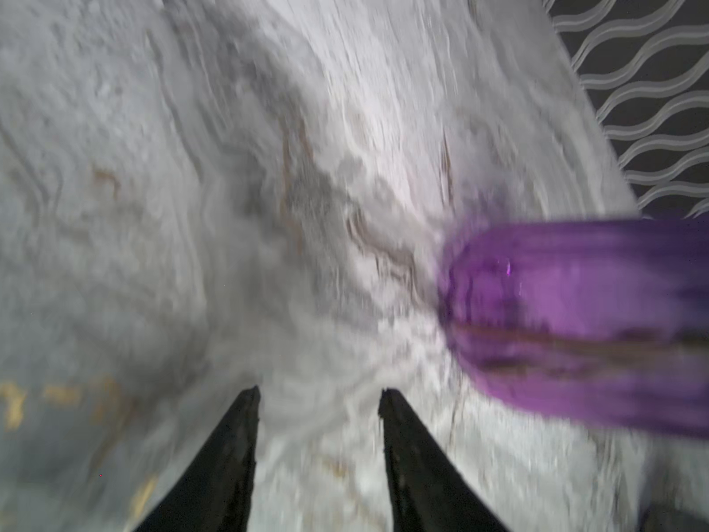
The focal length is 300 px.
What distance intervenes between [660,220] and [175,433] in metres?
0.204

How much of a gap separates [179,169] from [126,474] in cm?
10.2

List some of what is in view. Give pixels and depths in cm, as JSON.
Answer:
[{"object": "blue-purple vase", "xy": [594, 322], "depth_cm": 14.0}]

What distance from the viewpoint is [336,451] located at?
14.3 centimetres

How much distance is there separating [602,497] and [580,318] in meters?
0.262

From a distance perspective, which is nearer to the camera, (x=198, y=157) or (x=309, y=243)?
(x=198, y=157)

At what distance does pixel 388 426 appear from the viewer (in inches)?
3.63

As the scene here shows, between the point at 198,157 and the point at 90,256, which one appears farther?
the point at 198,157

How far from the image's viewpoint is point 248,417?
93 millimetres

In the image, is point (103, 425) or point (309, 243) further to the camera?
point (309, 243)

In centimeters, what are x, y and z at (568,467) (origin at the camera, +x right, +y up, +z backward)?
(17.2, -15.2, -27.3)

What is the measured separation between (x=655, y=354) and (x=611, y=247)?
0.133ft

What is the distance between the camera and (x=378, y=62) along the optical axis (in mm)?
181

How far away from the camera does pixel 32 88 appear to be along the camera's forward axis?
0.274ft

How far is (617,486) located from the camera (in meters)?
0.325

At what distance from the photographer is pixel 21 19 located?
82mm

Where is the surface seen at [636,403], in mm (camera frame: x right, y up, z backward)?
(112, -51, -137)

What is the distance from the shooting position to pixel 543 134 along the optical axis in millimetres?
312
